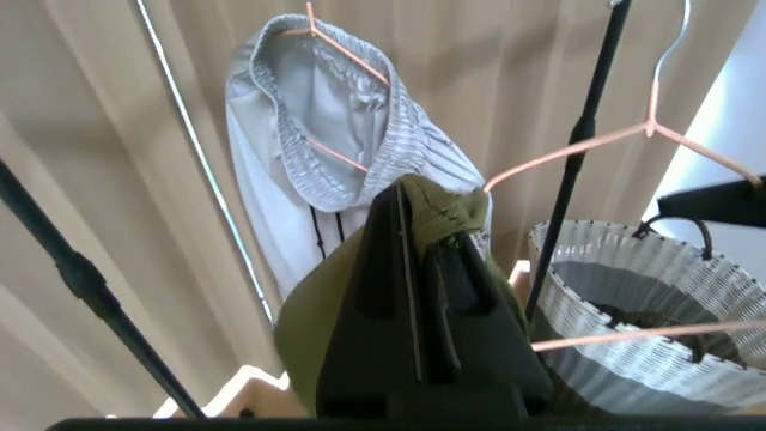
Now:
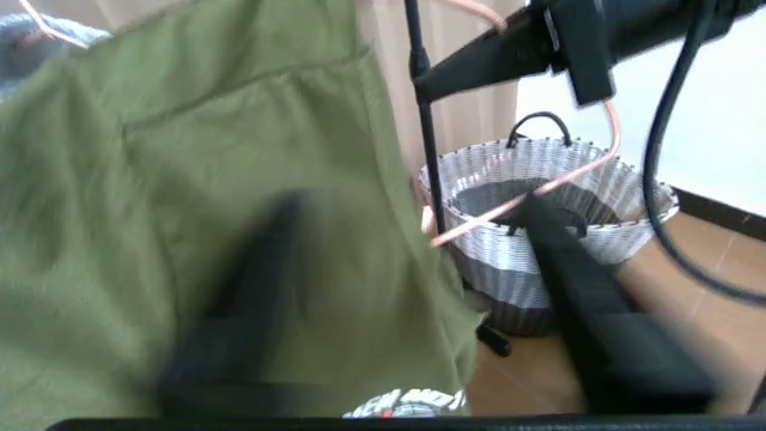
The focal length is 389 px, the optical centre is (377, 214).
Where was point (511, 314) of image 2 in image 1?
[577, 403]
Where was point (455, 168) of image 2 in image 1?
[569, 236]
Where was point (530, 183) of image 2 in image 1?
[644, 281]
